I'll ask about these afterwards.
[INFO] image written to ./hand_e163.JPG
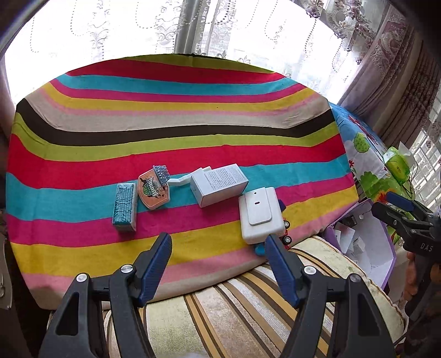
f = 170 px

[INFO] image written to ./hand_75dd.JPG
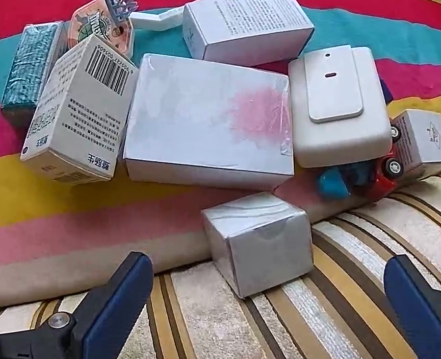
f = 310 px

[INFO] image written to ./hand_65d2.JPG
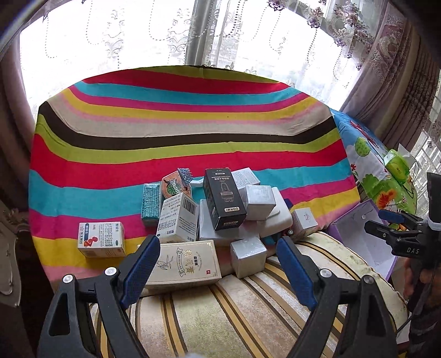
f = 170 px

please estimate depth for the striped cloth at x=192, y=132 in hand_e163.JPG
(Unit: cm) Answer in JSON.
{"estimate_cm": 38.2}
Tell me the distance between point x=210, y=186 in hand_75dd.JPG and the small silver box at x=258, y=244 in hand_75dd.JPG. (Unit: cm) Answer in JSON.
{"estimate_cm": 6.1}
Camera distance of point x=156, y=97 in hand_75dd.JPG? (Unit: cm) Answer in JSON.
{"estimate_cm": 16.0}
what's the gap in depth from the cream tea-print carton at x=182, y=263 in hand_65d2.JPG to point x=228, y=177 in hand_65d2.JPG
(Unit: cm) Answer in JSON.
{"estimate_cm": 6.6}
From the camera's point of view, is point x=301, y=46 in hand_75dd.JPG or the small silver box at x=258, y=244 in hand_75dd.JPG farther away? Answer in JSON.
{"estimate": "point x=301, y=46 in hand_75dd.JPG"}
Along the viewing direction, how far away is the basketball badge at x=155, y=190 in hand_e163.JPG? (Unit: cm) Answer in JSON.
{"estimate_cm": 24.9}
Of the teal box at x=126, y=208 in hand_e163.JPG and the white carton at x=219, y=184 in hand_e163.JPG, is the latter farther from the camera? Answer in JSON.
{"estimate": true}
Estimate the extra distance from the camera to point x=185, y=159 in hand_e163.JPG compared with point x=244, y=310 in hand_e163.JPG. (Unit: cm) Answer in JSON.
{"estimate_cm": 17.8}
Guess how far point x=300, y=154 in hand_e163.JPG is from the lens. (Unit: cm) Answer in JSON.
{"estimate_cm": 43.1}
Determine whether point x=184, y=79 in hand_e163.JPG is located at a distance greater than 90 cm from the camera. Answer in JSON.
{"estimate": false}
